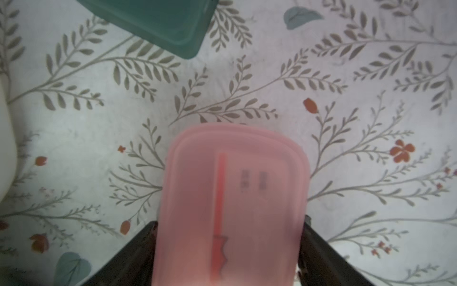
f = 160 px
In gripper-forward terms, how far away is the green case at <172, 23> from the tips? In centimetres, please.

3cm

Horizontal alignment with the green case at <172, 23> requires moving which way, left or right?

left

